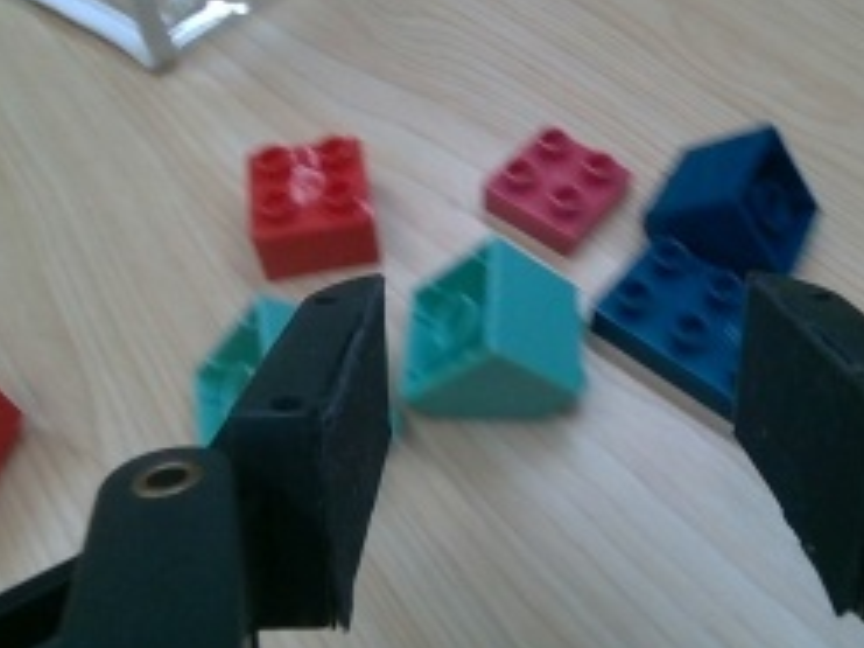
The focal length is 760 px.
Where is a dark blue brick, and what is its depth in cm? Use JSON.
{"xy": [732, 201], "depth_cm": 18.6}
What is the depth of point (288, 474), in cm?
7.0
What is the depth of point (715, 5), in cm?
28.4
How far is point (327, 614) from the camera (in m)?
0.07
